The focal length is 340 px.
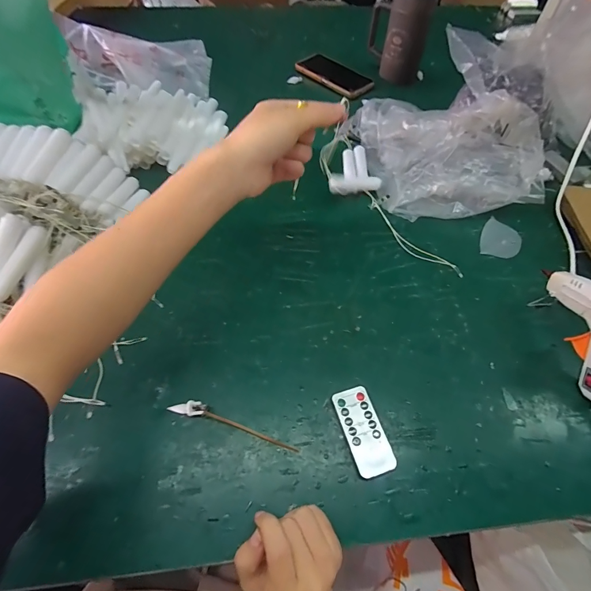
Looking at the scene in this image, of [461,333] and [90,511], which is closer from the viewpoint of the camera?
[90,511]

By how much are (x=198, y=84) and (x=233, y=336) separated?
55.1 cm

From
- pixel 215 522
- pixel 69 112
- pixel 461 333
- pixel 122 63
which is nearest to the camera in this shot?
pixel 215 522

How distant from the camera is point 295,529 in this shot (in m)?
0.271

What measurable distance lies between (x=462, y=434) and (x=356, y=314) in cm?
17.1

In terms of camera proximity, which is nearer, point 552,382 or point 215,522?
point 215,522

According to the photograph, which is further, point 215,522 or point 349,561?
point 349,561

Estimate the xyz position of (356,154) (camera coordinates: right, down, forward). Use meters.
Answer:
(0.104, -0.243, 0.584)

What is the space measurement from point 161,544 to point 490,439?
1.074 ft

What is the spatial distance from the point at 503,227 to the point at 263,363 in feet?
1.366

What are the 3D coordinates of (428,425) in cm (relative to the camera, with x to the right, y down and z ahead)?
(13.9, 13.7, 35.6)

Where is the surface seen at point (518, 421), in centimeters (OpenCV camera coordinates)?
(23.5, 13.3, 35.9)

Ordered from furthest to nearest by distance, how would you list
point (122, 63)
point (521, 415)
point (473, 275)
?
point (122, 63), point (473, 275), point (521, 415)

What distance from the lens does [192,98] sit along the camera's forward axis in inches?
25.61

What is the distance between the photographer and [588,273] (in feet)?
1.529

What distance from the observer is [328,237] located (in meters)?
0.494

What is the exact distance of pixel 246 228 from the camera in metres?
0.503

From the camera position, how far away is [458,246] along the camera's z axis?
1.623 ft

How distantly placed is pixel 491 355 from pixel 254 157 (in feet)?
1.131

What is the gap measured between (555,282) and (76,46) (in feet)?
2.989

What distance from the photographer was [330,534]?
281 millimetres

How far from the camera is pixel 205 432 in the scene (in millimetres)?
345

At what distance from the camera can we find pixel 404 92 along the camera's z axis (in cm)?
75.5
